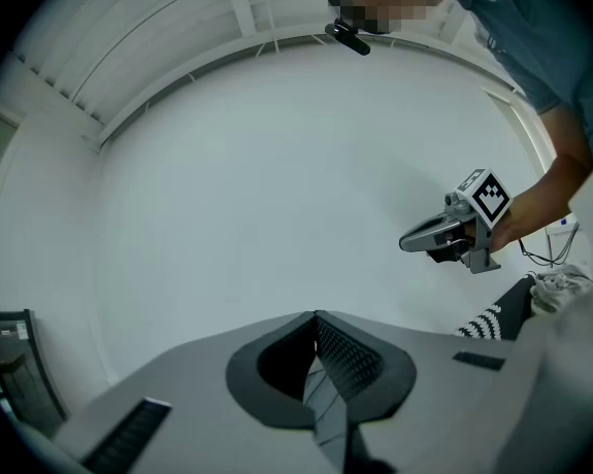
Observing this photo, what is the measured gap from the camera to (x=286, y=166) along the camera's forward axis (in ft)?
2.020

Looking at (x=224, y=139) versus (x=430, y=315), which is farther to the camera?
(x=224, y=139)

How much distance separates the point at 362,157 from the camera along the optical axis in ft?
1.874

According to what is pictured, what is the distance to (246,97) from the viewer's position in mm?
698

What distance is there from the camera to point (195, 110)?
29.42 inches

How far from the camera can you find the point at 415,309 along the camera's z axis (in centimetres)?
48.2

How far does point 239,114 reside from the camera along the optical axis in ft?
2.253

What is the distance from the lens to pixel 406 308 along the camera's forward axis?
48.9cm

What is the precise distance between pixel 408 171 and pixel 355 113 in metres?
0.380

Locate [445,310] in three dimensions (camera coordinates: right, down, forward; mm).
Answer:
(610, 318, 453)

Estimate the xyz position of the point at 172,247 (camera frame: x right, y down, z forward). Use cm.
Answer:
(-59.7, 5.5, 65.5)

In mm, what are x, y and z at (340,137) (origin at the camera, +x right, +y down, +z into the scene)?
(189, -439, 594)

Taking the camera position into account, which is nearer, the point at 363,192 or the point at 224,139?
the point at 363,192

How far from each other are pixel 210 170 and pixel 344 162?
61.4cm

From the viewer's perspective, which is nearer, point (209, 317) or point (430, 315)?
point (430, 315)

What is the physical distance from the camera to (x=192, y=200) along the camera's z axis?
66.3 cm

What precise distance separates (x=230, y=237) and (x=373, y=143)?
0.735 m

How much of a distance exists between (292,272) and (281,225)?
186 mm

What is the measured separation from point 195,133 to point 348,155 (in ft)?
2.782

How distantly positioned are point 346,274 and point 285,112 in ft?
2.621

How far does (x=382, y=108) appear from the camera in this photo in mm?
580
